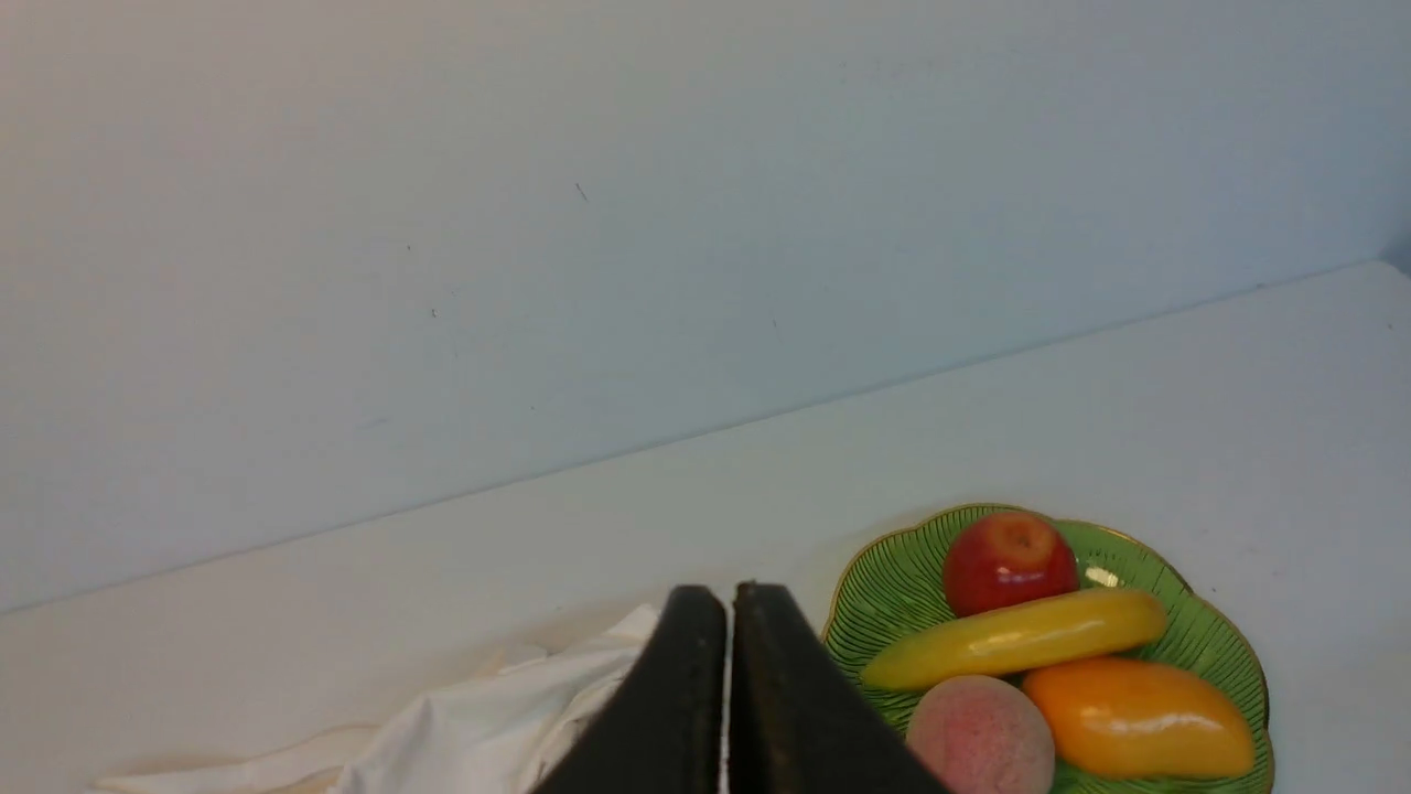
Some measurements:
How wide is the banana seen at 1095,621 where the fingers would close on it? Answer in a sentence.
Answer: I'd put it at 3.3 centimeters.
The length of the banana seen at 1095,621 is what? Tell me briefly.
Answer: Estimated 16.9 centimeters.
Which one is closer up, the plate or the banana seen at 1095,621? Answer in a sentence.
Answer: The banana is closest.
